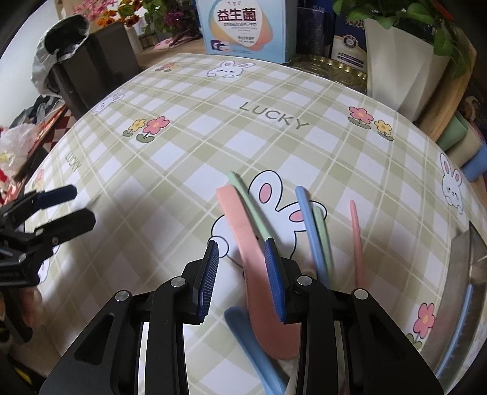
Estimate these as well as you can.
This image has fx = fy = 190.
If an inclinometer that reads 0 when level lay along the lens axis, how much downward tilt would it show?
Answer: 61 deg
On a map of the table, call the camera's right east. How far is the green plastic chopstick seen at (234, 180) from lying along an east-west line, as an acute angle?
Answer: 64 deg
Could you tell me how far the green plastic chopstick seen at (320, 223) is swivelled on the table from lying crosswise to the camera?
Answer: 83 deg
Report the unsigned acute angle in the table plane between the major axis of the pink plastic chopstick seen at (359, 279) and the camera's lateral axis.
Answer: 85 deg
